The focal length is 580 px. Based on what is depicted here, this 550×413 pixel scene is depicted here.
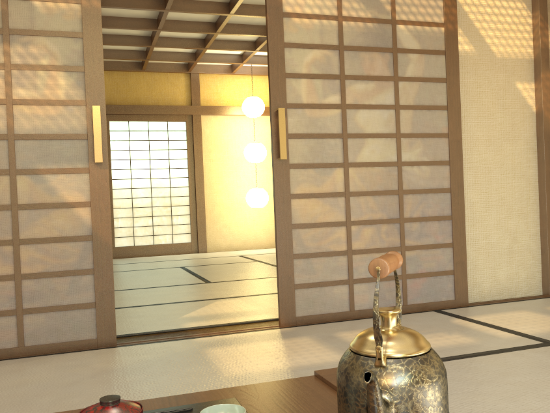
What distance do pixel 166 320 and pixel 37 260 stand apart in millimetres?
1029

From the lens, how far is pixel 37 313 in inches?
119

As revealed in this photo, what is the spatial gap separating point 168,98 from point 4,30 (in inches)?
248

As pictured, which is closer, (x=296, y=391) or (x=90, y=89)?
(x=296, y=391)

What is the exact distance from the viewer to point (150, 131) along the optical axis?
9130mm

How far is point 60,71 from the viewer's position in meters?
3.06

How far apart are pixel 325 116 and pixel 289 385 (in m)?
2.51

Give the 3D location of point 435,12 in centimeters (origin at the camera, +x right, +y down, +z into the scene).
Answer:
(105, -127, 377)

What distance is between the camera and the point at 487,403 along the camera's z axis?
1.99 metres

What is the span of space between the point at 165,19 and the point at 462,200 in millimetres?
4702

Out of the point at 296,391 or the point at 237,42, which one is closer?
the point at 296,391

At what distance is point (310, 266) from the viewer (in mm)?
3485

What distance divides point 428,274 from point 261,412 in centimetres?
286

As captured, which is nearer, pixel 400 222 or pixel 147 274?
pixel 400 222

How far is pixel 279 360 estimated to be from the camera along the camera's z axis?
267 centimetres

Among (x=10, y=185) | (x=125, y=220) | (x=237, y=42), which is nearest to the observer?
(x=10, y=185)

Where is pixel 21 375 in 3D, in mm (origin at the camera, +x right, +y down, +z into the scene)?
(-1144, 763, 2609)

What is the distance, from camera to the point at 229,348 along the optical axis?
9.61 feet

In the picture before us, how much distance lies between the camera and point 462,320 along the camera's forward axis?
3348 millimetres

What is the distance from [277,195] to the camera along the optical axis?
3415 mm

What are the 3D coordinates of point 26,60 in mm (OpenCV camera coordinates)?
(-1290, -758, 3010)

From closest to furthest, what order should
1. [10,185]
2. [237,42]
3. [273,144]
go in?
[10,185] < [273,144] < [237,42]

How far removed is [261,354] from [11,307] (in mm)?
1319
